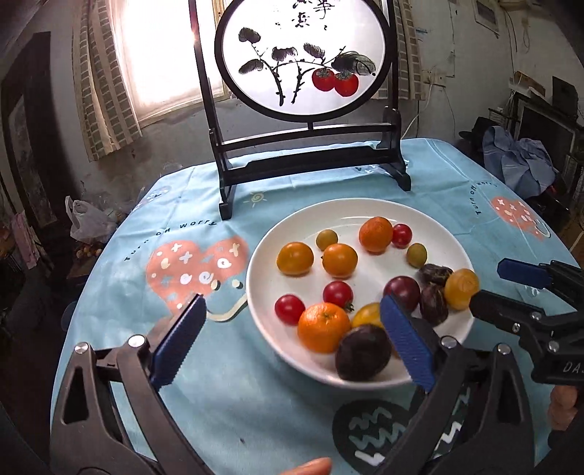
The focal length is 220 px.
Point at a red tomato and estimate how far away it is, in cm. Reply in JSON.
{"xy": [288, 307], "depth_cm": 20.5}
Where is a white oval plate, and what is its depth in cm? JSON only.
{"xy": [266, 284], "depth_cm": 24.1}
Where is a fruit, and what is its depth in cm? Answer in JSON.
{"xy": [323, 323], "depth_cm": 17.0}
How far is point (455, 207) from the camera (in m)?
0.318
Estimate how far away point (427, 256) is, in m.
0.251
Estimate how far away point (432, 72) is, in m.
0.768
